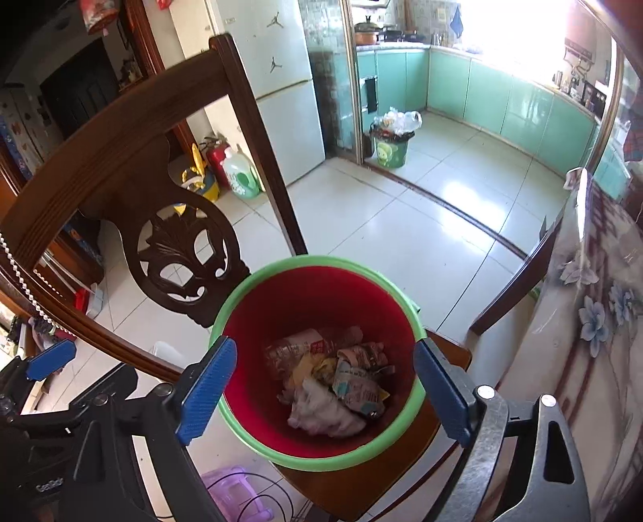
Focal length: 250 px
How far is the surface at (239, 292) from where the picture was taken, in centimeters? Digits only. 28.6
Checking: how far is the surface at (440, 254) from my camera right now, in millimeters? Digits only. 1045
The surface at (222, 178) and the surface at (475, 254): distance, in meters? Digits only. 1.573
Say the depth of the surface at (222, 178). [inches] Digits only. 58.6
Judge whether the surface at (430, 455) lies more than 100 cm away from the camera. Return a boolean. False
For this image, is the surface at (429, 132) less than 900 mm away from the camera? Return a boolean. False
